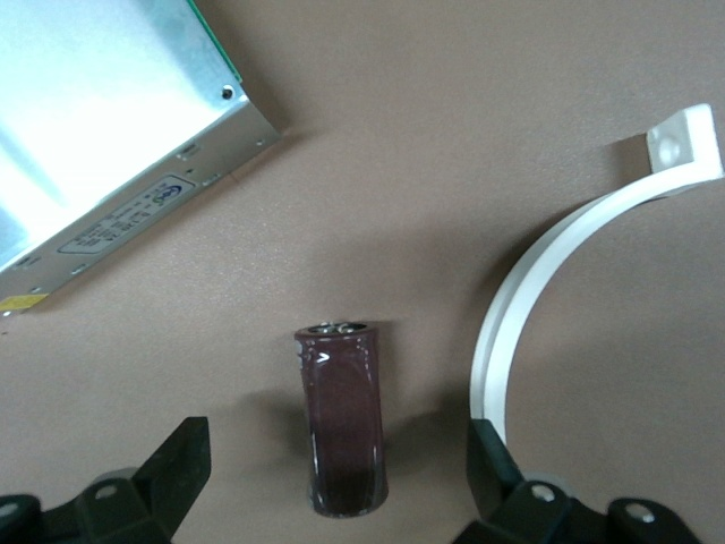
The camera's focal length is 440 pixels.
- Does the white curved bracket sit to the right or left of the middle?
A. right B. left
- A.
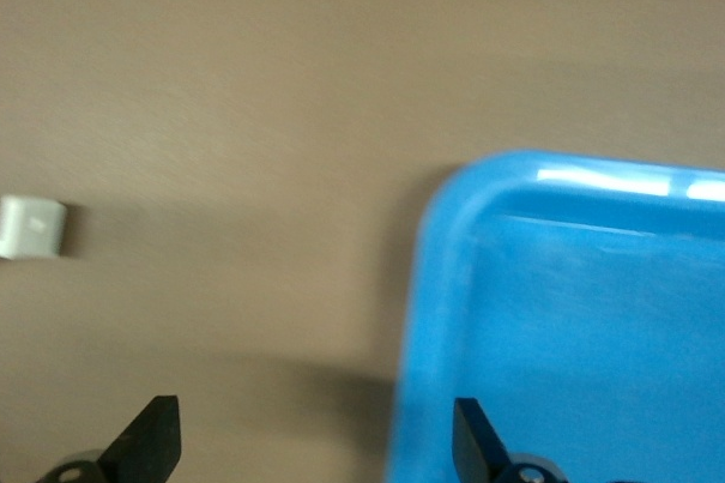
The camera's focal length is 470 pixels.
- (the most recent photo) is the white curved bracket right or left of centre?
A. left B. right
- A.
